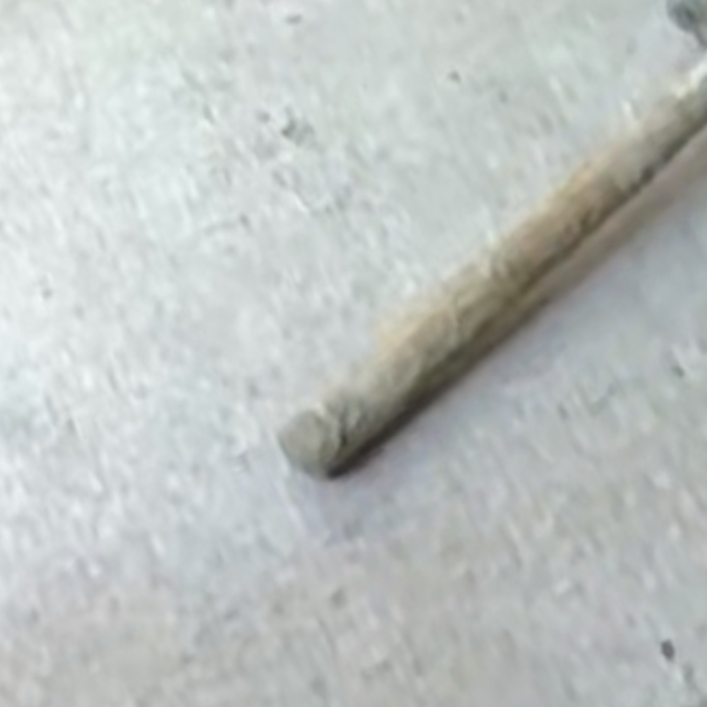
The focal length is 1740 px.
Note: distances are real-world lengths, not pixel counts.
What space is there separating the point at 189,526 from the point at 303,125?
181 mm

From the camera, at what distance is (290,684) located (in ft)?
1.654

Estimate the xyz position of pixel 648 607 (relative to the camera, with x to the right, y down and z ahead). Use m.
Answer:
(0.086, 0.074, 0.521)

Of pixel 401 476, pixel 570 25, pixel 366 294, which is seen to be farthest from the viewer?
pixel 570 25

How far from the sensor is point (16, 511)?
0.539m

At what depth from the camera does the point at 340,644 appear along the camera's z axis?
20.23 inches

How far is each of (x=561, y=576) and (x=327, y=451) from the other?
0.260 ft

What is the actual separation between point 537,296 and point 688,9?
0.469 feet

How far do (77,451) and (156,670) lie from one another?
0.274 feet

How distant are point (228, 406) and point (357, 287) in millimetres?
72

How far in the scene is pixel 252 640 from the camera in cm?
51.2

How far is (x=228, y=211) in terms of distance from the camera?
0.619 metres

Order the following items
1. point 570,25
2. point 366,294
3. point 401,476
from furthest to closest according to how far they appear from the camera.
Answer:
point 570,25
point 366,294
point 401,476

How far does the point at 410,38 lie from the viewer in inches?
26.60

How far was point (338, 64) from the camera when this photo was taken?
66.9 cm

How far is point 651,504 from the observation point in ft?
1.781

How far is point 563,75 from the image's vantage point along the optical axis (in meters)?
0.669

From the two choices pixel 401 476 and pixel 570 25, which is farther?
pixel 570 25

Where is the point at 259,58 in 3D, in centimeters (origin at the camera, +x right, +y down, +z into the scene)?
(-3.7, -11.5, 67.2)

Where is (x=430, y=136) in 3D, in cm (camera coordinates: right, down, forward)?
(2.9, -8.1, 65.1)

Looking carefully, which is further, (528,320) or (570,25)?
(570,25)

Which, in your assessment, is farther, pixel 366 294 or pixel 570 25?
pixel 570 25

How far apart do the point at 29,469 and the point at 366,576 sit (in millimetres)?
112
